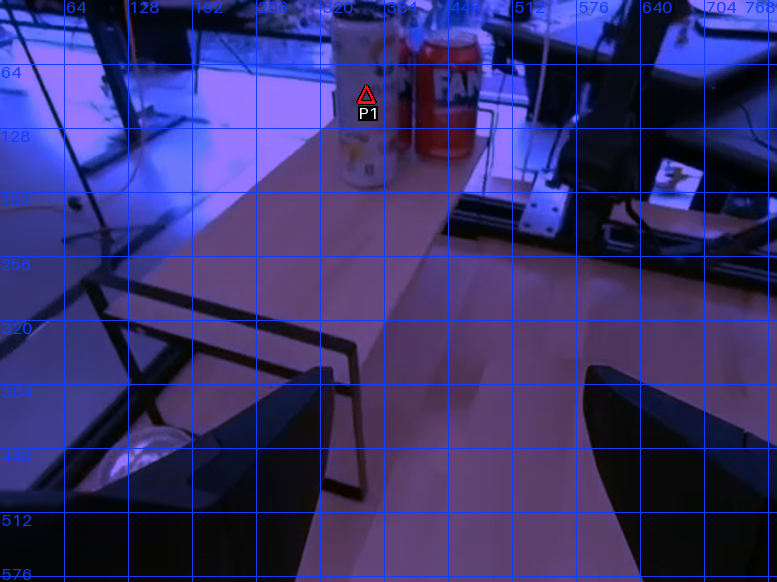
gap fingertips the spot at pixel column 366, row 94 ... 40.5 cm
